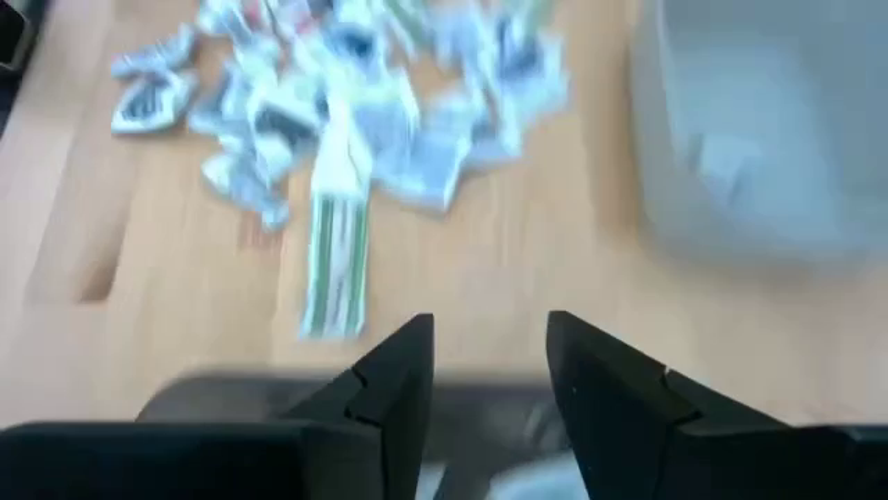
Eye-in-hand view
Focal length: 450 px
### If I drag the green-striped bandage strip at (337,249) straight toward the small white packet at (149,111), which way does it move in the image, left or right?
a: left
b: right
a: left

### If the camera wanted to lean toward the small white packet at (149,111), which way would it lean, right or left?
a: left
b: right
a: left

